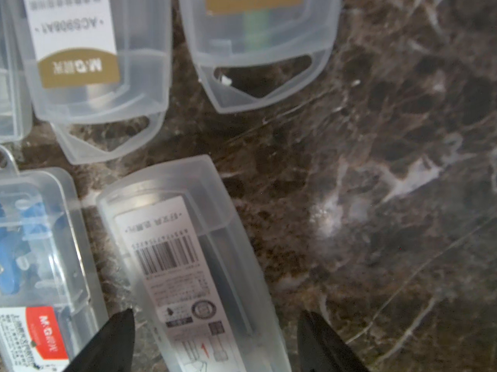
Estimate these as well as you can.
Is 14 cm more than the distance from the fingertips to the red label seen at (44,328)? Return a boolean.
True

